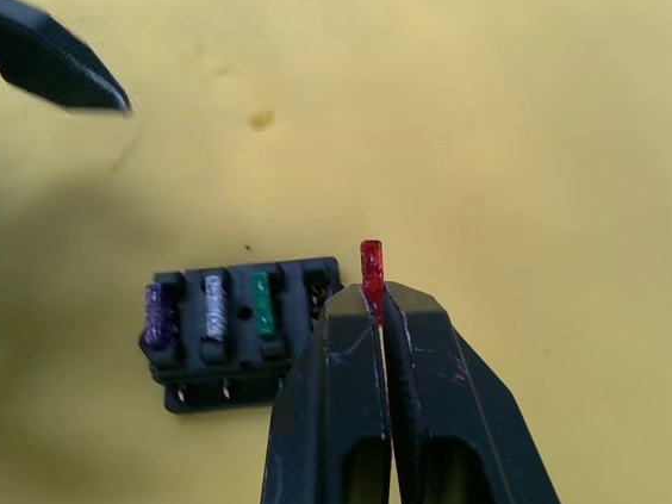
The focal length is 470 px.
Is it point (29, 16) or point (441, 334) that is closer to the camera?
point (441, 334)

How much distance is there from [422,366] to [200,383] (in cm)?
10.6

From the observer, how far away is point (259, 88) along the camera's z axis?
0.22 meters

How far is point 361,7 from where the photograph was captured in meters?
0.24

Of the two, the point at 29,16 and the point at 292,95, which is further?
the point at 292,95

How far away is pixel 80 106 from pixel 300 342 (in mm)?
105

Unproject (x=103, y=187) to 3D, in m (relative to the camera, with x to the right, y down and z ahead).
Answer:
(-0.099, -0.027, 0.199)

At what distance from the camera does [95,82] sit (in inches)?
5.75

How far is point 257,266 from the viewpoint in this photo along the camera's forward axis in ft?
0.51

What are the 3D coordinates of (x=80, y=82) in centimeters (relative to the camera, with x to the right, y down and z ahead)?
(-8.0, -5.3, 14.7)

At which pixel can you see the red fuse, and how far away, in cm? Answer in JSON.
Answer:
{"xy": [371, 265], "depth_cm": 10.3}

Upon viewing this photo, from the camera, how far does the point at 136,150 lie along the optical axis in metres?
0.21

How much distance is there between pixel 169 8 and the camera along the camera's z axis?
0.803ft

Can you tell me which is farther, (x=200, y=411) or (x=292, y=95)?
(x=292, y=95)

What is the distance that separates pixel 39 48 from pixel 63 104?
1.8 centimetres

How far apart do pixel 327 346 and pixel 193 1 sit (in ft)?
0.79

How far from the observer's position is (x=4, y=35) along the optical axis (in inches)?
5.57

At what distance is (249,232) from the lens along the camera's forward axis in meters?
0.19
